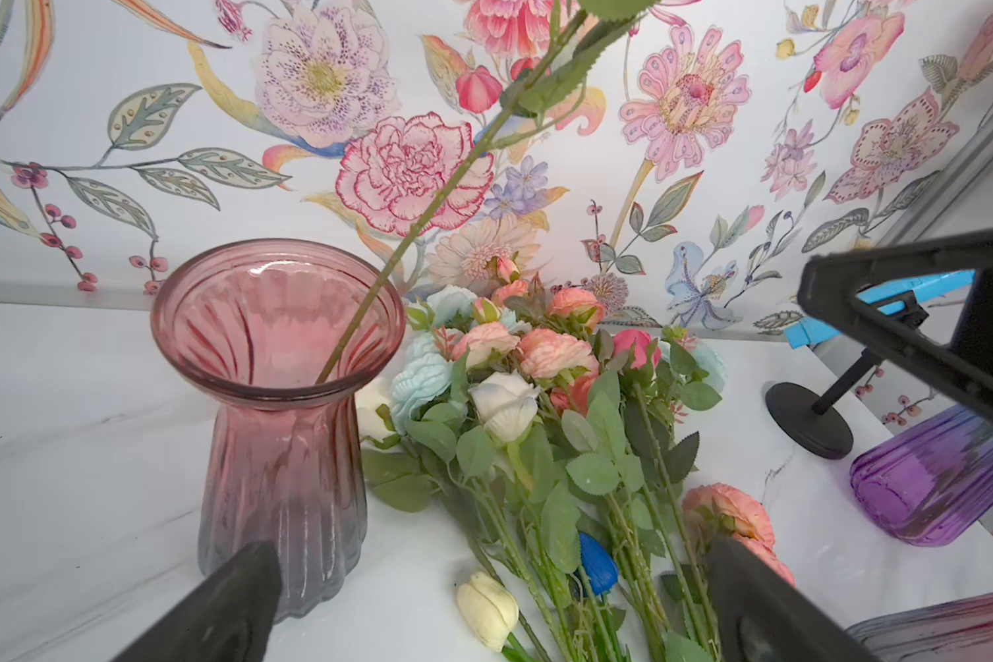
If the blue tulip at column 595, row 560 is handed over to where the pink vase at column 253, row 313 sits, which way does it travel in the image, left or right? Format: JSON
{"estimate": "left"}
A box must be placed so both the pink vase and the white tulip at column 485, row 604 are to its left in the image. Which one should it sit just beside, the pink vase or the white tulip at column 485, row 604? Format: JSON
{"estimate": "the white tulip"}
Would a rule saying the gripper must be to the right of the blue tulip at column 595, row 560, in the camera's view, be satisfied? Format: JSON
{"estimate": "no"}
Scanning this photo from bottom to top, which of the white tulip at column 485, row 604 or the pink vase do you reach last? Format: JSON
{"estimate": "the pink vase"}
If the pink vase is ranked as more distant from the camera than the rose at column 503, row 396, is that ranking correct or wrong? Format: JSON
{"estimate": "wrong"}
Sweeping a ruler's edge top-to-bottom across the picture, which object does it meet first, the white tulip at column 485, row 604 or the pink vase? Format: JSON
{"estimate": "the pink vase"}
